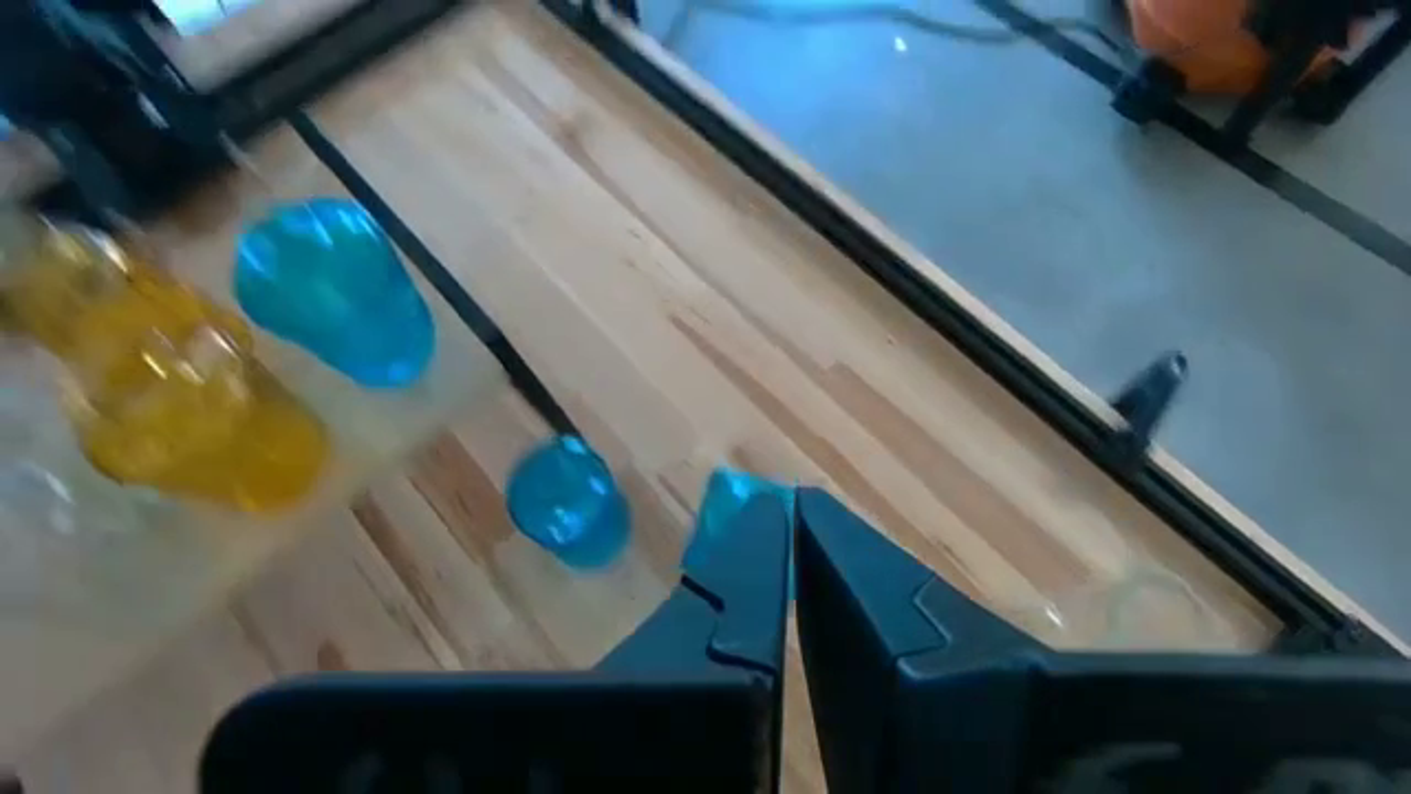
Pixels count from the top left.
Swinging the camera right or left would put the blue vase @ (325, 290) closer to the centre of view. Which is it? Left.
Turn this picture through a half turn: is the blue vase @ (325, 290) then on the left or right of it? Right.
